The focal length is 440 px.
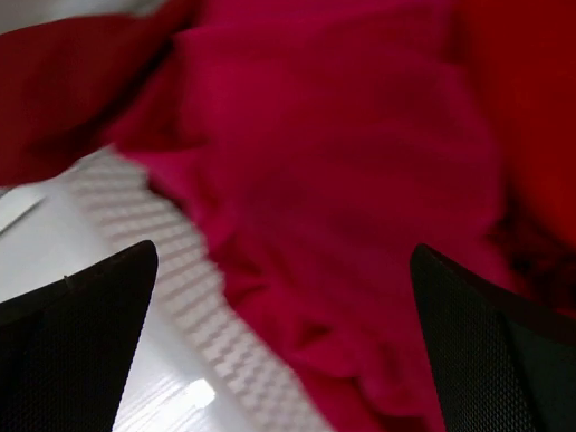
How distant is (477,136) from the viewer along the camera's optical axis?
0.634 feet

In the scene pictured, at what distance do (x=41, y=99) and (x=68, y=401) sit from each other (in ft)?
0.562

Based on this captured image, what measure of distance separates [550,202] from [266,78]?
0.150 metres

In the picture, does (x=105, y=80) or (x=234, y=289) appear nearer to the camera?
(x=105, y=80)

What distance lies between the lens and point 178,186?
0.242 metres

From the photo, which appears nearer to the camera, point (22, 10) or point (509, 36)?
point (509, 36)

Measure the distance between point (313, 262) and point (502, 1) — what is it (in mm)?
150

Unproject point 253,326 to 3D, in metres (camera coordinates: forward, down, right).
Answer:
(0.273, 0.068, -0.021)

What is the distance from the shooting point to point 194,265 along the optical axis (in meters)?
0.327

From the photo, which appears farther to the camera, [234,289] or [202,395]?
[202,395]

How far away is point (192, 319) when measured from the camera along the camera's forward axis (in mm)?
324

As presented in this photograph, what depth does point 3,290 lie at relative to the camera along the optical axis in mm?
330

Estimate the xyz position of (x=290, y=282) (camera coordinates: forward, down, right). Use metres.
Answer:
(0.236, 0.035, 0.002)

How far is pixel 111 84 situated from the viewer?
0.747 feet

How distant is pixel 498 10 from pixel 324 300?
0.161m

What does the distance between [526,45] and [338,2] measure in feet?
0.291

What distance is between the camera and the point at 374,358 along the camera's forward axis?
0.716ft

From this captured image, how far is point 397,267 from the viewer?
0.657 feet

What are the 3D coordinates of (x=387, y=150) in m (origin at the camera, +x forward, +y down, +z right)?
(0.195, -0.030, 0.045)

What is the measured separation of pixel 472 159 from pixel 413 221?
39 mm

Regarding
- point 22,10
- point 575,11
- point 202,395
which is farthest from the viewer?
point 202,395

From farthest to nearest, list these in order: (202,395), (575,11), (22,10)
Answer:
1. (202,395)
2. (22,10)
3. (575,11)

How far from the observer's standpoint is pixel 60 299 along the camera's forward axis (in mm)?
96
